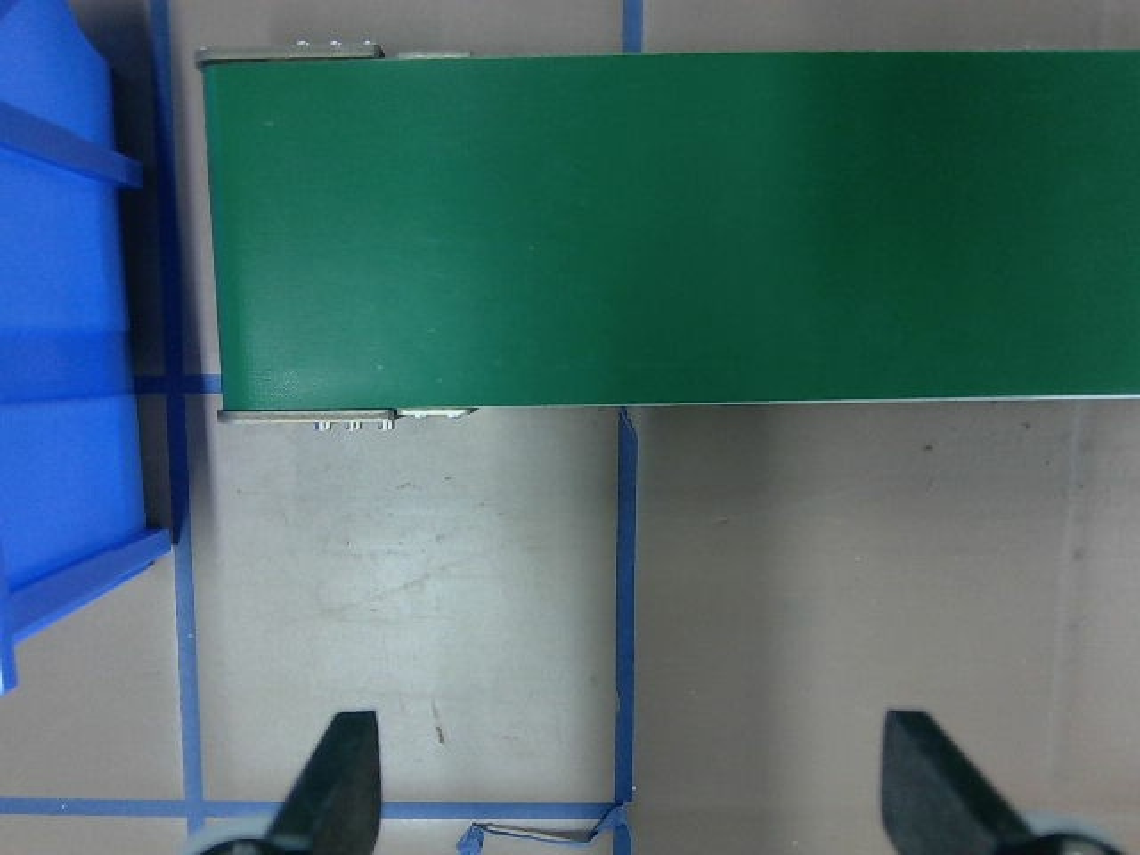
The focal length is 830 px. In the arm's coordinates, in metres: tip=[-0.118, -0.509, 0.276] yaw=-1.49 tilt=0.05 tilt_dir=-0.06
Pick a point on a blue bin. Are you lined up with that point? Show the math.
Blue bin: at (77, 538)
Going straight down, the gripper lands at: (598, 505)
Error right in the image ≈ -0.241 m
Error up in the image ≈ 0.001 m
Image right, in the arm's axes = (cos(yaw), sin(yaw)) = (cos(-1.49), sin(-1.49)) = (0.081, -0.997)
Image up, in the arm's axes = (-sin(yaw), cos(yaw)) = (0.997, 0.081)
Move = error right * image right + error up * image up = -0.241 * (0.081, -0.997) + 0.001 * (0.997, 0.081) = (-0.019, 0.240) m
Target = tip + move = (-0.118, -0.509) + (-0.019, 0.240) = (-0.137, -0.269) m
Length of the move = sqrt((-0.019)^2 + 0.240^2) = 0.241 m
Lined up (within 0.02 m)? 0.241 >= 0.02, so no
